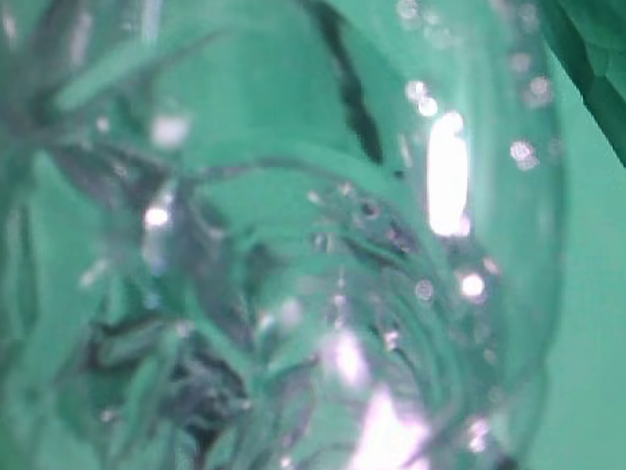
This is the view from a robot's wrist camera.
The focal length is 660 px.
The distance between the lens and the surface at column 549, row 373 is 33.0 cm.
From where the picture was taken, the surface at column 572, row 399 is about 33.0 cm away.
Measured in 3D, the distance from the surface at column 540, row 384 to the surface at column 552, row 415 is 1.5 cm.
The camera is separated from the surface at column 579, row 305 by 35.5 cm.
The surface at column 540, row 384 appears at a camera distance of 32.5 cm.
